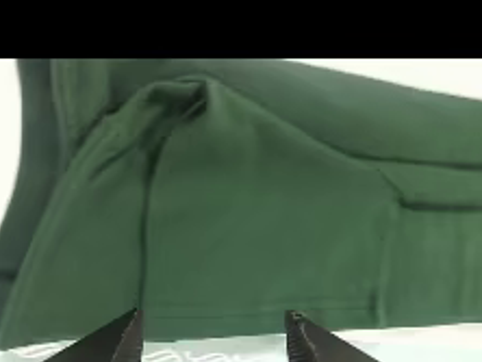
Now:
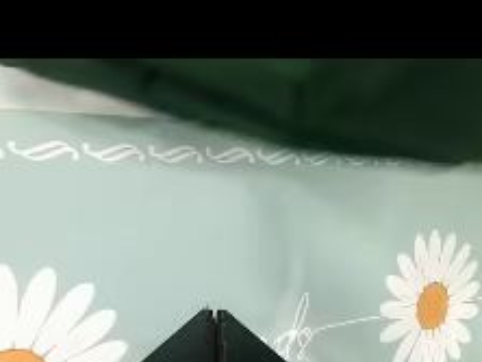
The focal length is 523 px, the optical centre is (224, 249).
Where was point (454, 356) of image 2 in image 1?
out of view
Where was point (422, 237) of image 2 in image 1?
out of view
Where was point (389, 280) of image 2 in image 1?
out of view
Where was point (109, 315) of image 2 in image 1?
out of view
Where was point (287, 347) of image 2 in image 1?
out of view
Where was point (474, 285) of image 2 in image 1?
out of view
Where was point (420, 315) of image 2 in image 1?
out of view
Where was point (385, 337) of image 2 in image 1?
out of view
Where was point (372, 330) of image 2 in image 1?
out of view
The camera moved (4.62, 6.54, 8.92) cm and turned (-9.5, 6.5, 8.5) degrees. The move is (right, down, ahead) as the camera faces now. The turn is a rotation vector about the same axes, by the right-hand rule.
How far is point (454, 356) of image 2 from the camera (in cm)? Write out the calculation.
In image 1: out of view, so can't triangulate
Depth by eye ~ 42.0 cm
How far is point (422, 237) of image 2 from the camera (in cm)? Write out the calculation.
In image 1: out of view, so can't triangulate
Depth by eye ~ 38.4 cm
